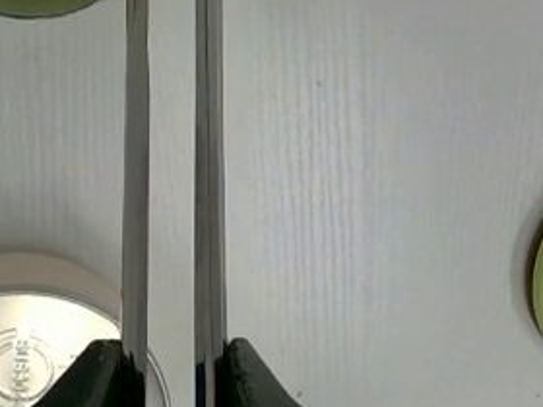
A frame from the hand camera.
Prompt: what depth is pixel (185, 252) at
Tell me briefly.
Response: About 13.5 in from the camera.

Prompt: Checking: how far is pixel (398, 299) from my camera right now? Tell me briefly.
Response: Approximately 15.0 in.

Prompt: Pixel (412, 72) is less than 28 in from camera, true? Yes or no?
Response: yes

